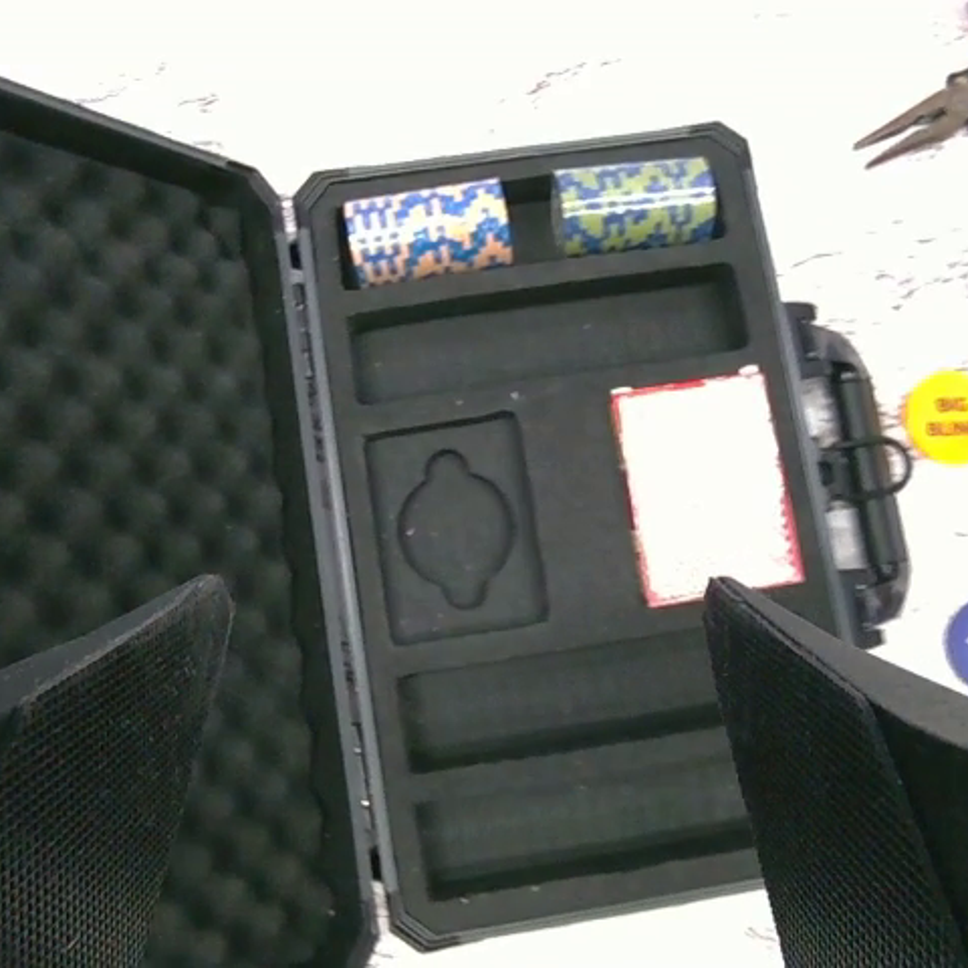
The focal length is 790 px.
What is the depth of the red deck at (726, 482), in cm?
33.4
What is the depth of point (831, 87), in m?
0.422
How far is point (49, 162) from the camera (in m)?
0.287
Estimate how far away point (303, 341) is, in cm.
34.1
